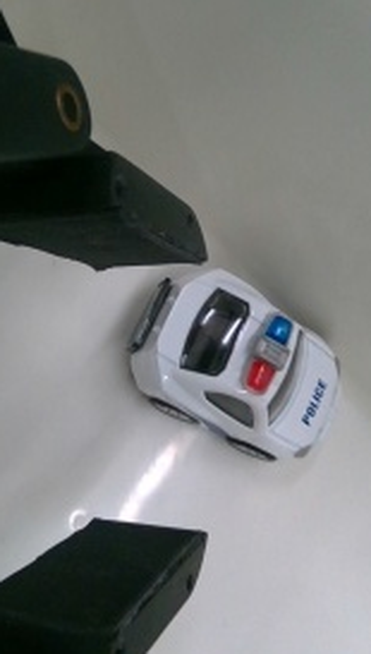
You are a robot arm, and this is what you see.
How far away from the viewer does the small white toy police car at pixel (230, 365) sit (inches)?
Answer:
approximately 5.1 in
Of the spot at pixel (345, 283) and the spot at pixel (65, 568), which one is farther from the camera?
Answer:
the spot at pixel (345, 283)
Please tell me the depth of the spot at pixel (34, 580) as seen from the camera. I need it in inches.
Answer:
approximately 3.1 in
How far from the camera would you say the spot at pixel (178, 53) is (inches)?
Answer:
approximately 4.9 in
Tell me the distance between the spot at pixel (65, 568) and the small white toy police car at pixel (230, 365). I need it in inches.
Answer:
approximately 2.5 in
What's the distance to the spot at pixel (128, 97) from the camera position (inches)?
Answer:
approximately 5.7 in
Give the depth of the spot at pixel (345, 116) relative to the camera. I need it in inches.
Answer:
approximately 4.3 in
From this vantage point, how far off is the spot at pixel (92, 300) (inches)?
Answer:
approximately 6.2 in
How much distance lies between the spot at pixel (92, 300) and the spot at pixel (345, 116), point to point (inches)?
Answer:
approximately 3.4 in
